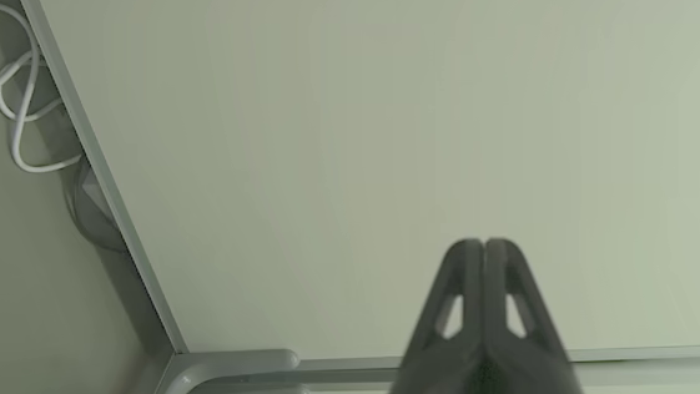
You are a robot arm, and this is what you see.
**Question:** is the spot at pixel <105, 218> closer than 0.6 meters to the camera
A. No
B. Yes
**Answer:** A. No

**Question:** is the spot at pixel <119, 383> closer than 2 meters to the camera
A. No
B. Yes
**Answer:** B. Yes

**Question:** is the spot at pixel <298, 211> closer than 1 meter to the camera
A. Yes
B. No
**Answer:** A. Yes

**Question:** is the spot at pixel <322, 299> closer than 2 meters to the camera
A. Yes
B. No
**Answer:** A. Yes

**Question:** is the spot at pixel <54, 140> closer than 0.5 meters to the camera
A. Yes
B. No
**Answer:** B. No

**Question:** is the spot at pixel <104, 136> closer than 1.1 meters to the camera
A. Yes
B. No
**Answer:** A. Yes

